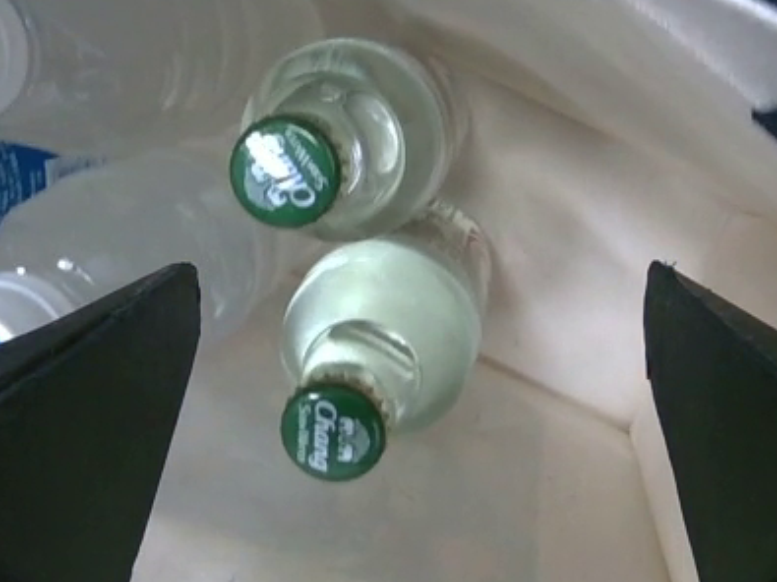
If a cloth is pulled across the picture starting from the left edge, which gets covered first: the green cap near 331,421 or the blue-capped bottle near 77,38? The blue-capped bottle
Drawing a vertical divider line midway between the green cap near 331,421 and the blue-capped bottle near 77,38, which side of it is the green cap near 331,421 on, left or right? Right
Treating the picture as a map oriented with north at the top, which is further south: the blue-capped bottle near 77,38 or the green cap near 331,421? The green cap
